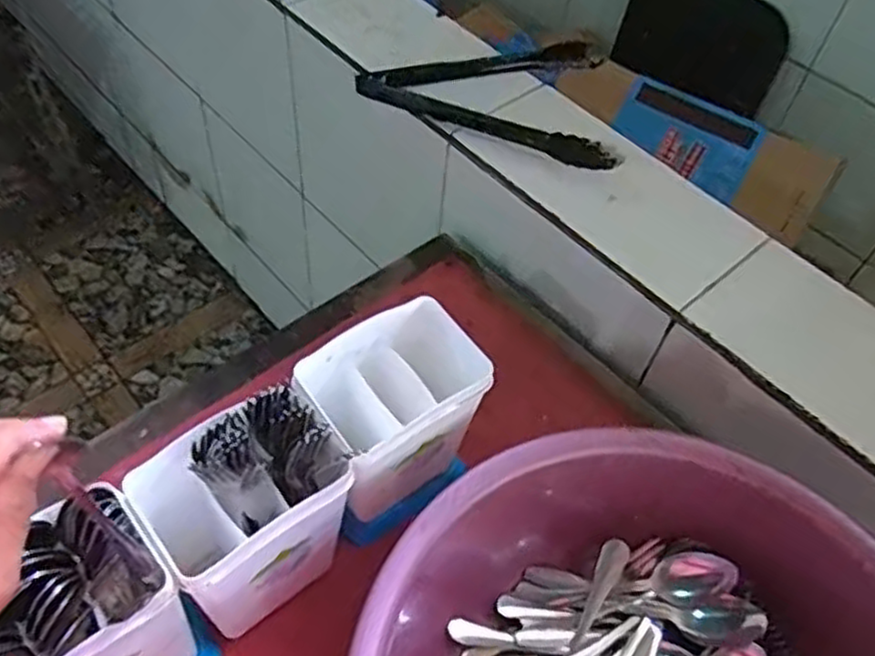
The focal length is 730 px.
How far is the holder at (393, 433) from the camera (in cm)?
57.6
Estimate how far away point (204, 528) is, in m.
0.474
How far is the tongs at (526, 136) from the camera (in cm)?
82.9
